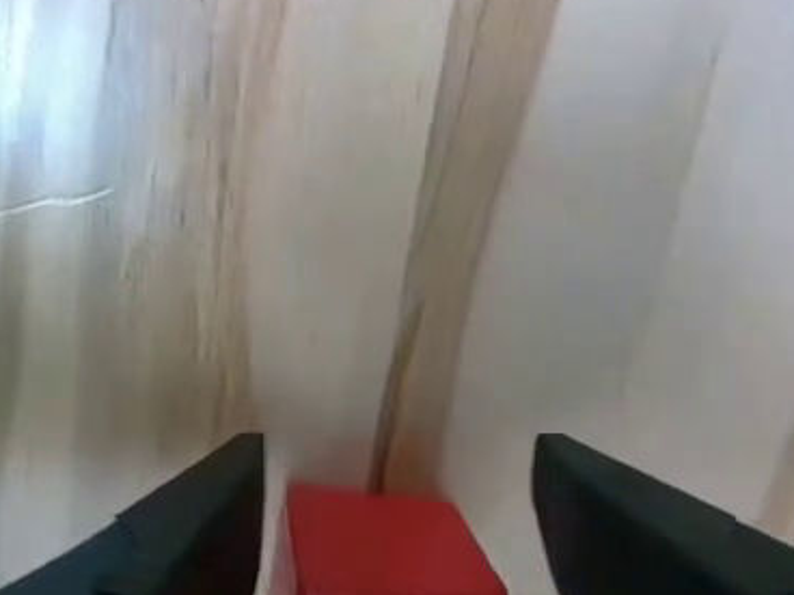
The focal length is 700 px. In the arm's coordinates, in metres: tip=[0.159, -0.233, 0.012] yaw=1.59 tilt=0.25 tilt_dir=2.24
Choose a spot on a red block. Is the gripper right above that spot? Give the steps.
Red block: at (391, 572)
Spot straight below the gripper: (377, 448)
Gap right in the picture ≈ -0.004 m
Gap up in the picture ≈ -0.011 m
Picture right, in the arm's axes = (cos(yaw), sin(yaw)) = (cos(1.59), sin(1.59)) = (-0.019, 1.000)
Picture up, in the arm's axes = (-sin(yaw), cos(yaw)) = (-1.000, -0.019)
Move = gap right × picture right + gap up × picture up = -0.004 × (-0.019, 1.000) + (-0.011) × (-1.000, -0.019) = (0.011, -0.004) m
Target = tip + move = (0.159, -0.233) + (0.011, -0.004) = (0.170, -0.237) m
Length of the move = √(0.011² + (-0.004)²) = 0.012 m
Lined up (within 0.02 m)? 0.012 < 0.02, so yes
